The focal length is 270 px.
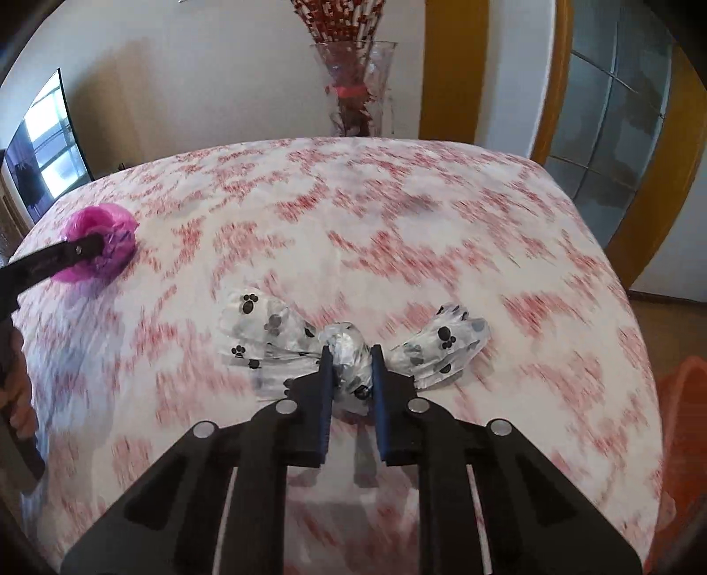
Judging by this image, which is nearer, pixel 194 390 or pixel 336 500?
pixel 336 500

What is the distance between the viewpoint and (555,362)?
123mm

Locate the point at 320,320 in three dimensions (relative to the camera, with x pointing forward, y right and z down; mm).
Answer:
(148, -17, 17)

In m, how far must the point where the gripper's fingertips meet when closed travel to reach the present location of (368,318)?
0.029

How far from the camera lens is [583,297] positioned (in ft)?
0.496

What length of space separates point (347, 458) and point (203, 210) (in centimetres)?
24.0

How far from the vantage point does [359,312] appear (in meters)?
0.151

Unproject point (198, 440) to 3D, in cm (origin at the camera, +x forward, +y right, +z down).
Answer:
(5.6, -4.1, 4.0)

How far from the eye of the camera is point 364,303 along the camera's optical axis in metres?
0.154

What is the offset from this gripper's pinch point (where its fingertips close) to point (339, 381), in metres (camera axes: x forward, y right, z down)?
(-0.023, -0.006, 0.001)

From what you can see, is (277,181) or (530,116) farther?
(530,116)

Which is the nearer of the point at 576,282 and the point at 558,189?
the point at 576,282

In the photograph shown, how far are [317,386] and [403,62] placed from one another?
2.418 ft

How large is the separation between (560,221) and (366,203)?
0.657ft

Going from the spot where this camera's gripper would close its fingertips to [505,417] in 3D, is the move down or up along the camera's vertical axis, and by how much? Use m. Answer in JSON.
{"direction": "down", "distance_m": 0.027}

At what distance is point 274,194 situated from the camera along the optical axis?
23.2cm

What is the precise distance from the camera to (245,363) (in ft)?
0.432

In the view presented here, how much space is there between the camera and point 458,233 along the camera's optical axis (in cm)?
19.2

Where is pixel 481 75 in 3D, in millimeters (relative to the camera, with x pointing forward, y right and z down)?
(471, 331, -545)

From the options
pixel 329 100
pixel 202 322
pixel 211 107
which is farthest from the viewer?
pixel 211 107

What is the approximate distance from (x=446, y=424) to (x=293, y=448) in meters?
0.042

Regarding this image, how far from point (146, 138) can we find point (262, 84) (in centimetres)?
53.6

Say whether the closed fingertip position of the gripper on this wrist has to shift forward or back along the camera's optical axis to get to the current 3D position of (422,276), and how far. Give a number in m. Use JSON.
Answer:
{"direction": "forward", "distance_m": 0.037}

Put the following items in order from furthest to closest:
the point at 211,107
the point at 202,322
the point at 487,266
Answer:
the point at 211,107 → the point at 487,266 → the point at 202,322

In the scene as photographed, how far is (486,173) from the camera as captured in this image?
0.262 meters

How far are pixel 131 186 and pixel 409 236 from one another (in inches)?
16.71

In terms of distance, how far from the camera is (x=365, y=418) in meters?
0.114
